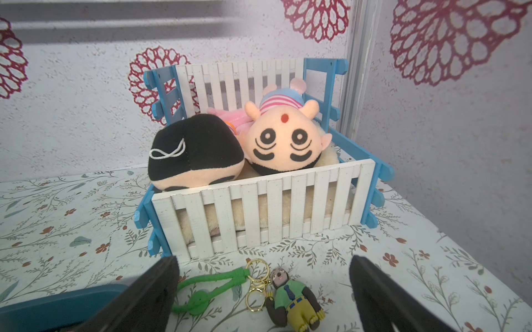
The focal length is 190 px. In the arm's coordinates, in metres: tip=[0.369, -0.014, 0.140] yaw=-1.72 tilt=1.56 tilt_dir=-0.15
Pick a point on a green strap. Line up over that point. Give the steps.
Green strap: at (213, 287)
Going straight down, the gripper lands: below the image
Offset right in the image ≈ -0.064 m
Offset up in the image ≈ 0.070 m
Image right, in the arm's axes = (cos(yaw), sin(yaw)) = (cos(-1.72), sin(-1.72)) = (-0.149, -0.989)
Image up, in the arm's axes = (-sin(yaw), cos(yaw)) = (0.989, -0.149)
Move = offset right × image right + offset up × image up = -0.064 × (-0.149, -0.989) + 0.070 × (0.989, -0.149) = (0.079, 0.053) m
Target = tip + move = (0.369, -0.014) + (0.079, 0.053) = (0.448, 0.039) m
Length of the move = √(0.079² + 0.053²) = 0.095 m
Already lined up (within 0.02 m)? 0.095 ≥ 0.02, so no
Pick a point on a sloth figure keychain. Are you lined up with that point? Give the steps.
Sloth figure keychain: at (293, 298)
Going straight down, the gripper lands: below the image
Offset right in the image ≈ 0.025 m
Offset up in the image ≈ 0.046 m
Image right, in the arm's axes = (cos(yaw), sin(yaw)) = (cos(-1.72), sin(-1.72)) = (-0.149, -0.989)
Image up, in the arm's axes = (-sin(yaw), cos(yaw)) = (0.989, -0.149)
Move = offset right × image right + offset up × image up = 0.025 × (-0.149, -0.989) + 0.046 × (0.989, -0.149) = (0.042, -0.032) m
Target = tip + move = (0.369, -0.014) + (0.042, -0.032) = (0.411, -0.046) m
Length of the move = √(0.042² + (-0.032)²) = 0.053 m
Lined up (within 0.02 m)? 0.053 ≥ 0.02, so no
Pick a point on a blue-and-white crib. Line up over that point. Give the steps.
Blue-and-white crib: at (259, 207)
Going straight down, the gripper lands: below the image
Offset right in the image ≈ -0.008 m
Offset up in the image ≈ 0.124 m
Image right, in the arm's axes = (cos(yaw), sin(yaw)) = (cos(-1.72), sin(-1.72)) = (-0.149, -0.989)
Image up, in the arm's axes = (-sin(yaw), cos(yaw)) = (0.989, -0.149)
Move = offset right × image right + offset up × image up = -0.008 × (-0.149, -0.989) + 0.124 × (0.989, -0.149) = (0.124, -0.011) m
Target = tip + move = (0.369, -0.014) + (0.124, -0.011) = (0.493, -0.025) m
Length of the move = √(0.124² + (-0.011)²) = 0.124 m
Already lined up (within 0.02 m)? 0.124 ≥ 0.02, so no
